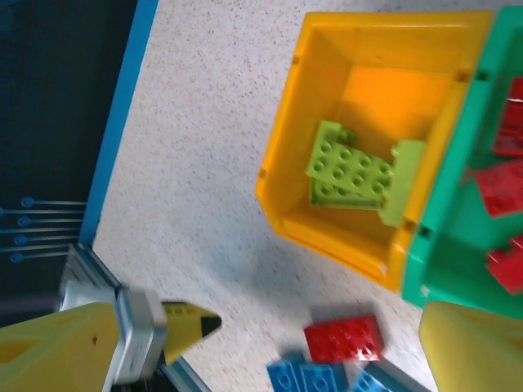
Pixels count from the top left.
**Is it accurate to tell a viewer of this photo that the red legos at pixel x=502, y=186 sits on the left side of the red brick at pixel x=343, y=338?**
no

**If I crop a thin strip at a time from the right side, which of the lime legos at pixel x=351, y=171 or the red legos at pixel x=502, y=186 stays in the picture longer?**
the lime legos

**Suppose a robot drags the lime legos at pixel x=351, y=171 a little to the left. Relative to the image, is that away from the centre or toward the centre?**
toward the centre

